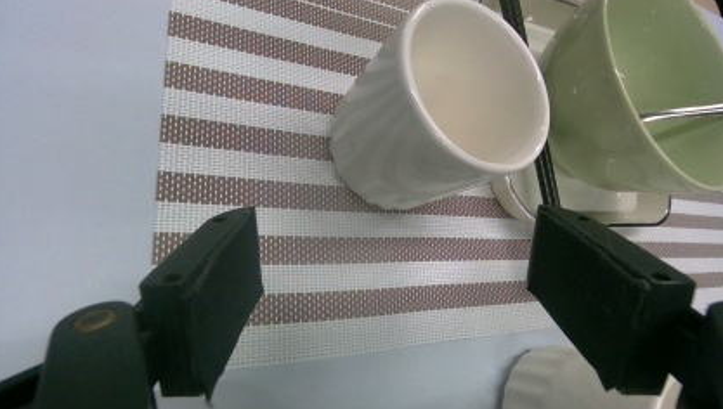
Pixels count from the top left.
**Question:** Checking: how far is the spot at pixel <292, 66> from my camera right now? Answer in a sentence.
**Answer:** From the viewpoint of this photo, the spot at pixel <292, 66> is 17.0 cm away.

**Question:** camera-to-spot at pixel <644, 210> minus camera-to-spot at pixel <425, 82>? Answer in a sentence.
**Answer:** The spot at pixel <644, 210> sits deeper in the scene than the spot at pixel <425, 82>, by 9.1 cm.

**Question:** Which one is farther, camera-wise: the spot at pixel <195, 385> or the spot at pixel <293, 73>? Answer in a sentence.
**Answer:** Measured from the camera, the farther of the spot at pixel <195, 385> and the spot at pixel <293, 73> is the spot at pixel <293, 73>.

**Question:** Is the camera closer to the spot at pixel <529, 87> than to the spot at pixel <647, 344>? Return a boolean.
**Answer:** False

